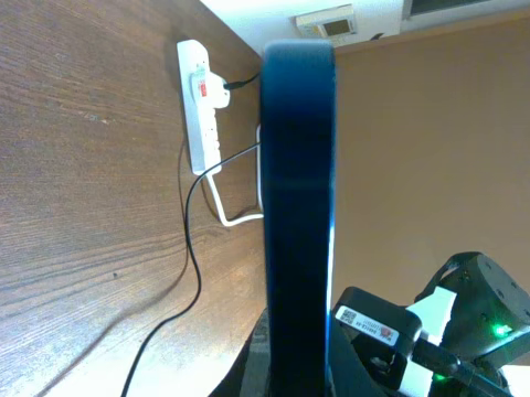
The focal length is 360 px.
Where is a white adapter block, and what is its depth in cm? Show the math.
Location: (201, 83)
Edges: (198, 42), (214, 164)
Span in pixels = √((214 − 198)² + (164 − 42)²) = 123 px
Actual span ≈ 19.2 cm
Depth = focal length × actual span ÷ span in pixels = 360 × 19.2 ÷ 123 = 56.2 cm
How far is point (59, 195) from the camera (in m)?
0.324
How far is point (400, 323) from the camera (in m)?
0.173
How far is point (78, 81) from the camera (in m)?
0.358
